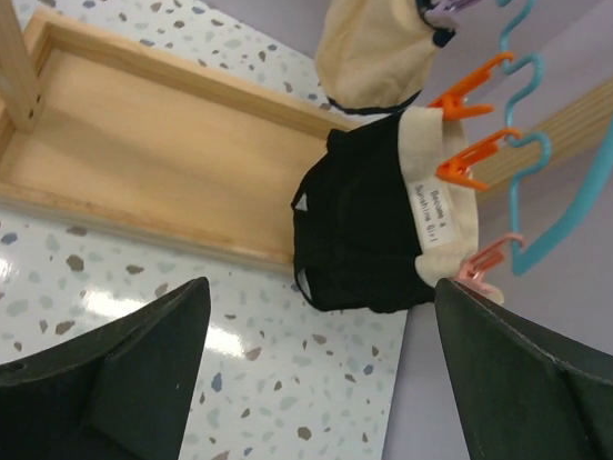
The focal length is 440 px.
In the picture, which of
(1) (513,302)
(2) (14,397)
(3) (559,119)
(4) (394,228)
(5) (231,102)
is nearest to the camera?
(2) (14,397)

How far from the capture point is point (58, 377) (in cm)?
6.8

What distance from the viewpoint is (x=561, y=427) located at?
0.07 meters

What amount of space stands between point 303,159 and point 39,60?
348mm

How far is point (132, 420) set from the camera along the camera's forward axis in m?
0.09

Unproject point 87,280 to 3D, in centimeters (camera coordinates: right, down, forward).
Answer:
(-24.7, 5.7, 50.0)

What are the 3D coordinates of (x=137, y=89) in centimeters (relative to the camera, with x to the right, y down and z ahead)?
(-22.3, -18.6, 58.6)

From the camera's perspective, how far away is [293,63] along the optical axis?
0.70 m

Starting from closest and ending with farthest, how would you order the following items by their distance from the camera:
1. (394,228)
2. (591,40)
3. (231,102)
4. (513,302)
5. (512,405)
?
(512,405), (394,228), (513,302), (591,40), (231,102)

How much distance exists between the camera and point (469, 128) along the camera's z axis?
0.69 m

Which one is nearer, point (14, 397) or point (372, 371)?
point (14, 397)

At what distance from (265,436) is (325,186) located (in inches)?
11.86

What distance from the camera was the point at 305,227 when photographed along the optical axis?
499mm

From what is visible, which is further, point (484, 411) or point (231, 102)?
point (231, 102)

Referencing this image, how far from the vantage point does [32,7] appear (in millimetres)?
577

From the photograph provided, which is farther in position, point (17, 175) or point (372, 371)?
point (372, 371)

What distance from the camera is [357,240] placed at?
408 millimetres

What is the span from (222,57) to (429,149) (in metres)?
0.43

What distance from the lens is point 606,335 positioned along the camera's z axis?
0.34 meters

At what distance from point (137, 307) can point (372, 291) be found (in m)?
0.28

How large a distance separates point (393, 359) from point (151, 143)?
43.4cm

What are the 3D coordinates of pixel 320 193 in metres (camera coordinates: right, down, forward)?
(0.015, -0.039, 0.478)

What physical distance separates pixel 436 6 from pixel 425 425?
1.463 feet
